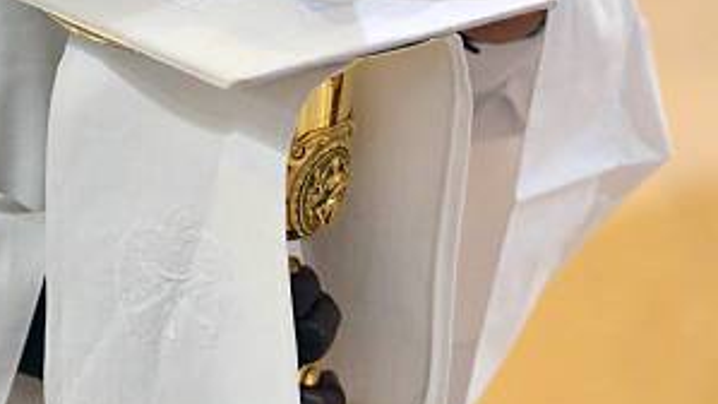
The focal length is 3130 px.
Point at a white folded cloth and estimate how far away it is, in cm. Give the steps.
Position in the image: (224, 260)
Endpoints: (46, 337), (464, 169)
Apparent size = sqrt((464 - 46)**2 + (337 - 169)**2) = 450 px
Physical size ~ 16.0 cm
Distance from the camera = focal length * physical size / apparent size = 3130 * 16.0 / 450 = 111.3 cm
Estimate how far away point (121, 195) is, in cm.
110.9
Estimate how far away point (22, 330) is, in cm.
118.6
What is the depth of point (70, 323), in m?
1.123
